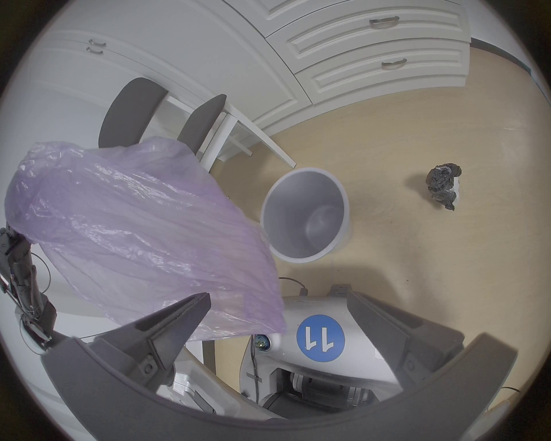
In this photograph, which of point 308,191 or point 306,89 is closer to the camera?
point 308,191

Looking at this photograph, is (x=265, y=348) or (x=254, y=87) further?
(x=254, y=87)

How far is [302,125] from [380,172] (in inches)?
18.80

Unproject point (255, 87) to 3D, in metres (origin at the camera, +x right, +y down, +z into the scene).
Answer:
(-0.084, -0.576, 0.506)

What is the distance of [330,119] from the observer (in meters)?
0.607

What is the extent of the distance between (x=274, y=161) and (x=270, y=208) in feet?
1.478

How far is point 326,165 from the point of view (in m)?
0.581

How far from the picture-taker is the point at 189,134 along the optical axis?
1.320ft

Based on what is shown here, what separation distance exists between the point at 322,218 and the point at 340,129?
412 mm

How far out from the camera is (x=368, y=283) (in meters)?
0.404

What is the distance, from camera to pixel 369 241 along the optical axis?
1.419 ft

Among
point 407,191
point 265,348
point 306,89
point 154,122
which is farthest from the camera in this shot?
point 154,122

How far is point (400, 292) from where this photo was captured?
33.9 centimetres

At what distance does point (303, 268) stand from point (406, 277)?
356mm

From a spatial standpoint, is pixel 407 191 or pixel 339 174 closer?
pixel 407 191

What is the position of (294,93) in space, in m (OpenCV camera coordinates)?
(0.086, -0.564, 0.531)

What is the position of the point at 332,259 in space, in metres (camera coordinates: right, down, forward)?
(0.202, 0.133, 0.494)

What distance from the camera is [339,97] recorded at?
52.8 cm

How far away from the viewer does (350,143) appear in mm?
530

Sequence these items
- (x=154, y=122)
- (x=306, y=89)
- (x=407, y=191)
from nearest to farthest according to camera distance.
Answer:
(x=407, y=191), (x=306, y=89), (x=154, y=122)

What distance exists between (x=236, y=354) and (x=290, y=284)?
0.611 metres

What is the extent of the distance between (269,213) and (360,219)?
0.310m

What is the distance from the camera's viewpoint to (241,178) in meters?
0.914
